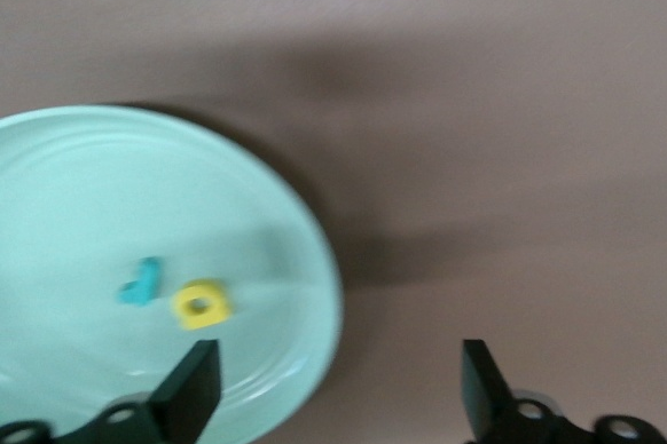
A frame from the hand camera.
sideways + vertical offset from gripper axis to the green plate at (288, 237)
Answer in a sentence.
It's 29 mm to the left and 32 mm up in the gripper's frame.
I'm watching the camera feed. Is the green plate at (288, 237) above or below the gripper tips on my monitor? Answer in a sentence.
In the image, the green plate at (288, 237) is above the gripper tips.
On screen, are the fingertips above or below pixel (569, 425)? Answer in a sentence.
In the image, the fingertips are above pixel (569, 425).
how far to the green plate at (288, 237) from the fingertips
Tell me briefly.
Around 68 mm, I'd say.
